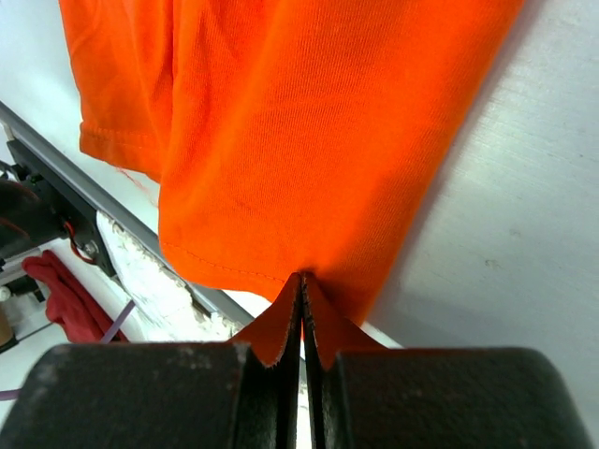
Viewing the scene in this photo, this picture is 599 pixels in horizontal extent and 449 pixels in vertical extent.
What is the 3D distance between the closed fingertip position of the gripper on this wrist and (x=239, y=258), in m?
0.030

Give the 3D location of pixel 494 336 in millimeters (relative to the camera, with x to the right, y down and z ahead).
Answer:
(54, 31, 106)

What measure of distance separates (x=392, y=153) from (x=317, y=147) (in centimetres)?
2.6

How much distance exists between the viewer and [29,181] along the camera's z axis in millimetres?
348

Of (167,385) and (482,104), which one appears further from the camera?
(482,104)

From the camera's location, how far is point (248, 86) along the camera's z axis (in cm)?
11.8

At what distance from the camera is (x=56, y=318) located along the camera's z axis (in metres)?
0.583

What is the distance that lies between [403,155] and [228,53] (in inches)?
2.67

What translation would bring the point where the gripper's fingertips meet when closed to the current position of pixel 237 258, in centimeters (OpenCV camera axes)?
(-2.9, -0.6, 1.0)

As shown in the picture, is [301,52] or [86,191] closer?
[301,52]

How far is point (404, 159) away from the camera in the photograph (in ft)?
0.311

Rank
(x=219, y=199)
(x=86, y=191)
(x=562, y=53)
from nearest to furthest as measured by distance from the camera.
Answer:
1. (x=562, y=53)
2. (x=219, y=199)
3. (x=86, y=191)

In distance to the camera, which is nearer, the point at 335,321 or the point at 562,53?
the point at 562,53

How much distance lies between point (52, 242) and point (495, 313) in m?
0.588

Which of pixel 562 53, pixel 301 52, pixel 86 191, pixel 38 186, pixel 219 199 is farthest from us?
pixel 38 186

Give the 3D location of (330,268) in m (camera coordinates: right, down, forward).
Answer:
(0.008, 0.013, 0.129)

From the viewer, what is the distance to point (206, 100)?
0.436 ft

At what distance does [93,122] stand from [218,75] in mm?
108

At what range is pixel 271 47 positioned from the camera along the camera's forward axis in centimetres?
10.2

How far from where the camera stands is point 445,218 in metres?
0.100

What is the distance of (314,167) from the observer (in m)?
0.117

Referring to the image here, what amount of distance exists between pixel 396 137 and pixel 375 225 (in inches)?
1.08

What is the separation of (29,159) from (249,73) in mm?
355

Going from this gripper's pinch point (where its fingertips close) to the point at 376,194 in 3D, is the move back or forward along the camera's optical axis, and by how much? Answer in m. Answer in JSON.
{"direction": "back", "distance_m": 0.045}

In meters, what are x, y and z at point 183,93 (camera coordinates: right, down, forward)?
(-0.045, -0.050, 0.134)

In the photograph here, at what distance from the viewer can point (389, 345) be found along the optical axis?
0.455 feet

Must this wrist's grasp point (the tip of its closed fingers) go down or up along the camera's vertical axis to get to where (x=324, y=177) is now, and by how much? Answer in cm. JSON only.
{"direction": "up", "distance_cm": 3.5}
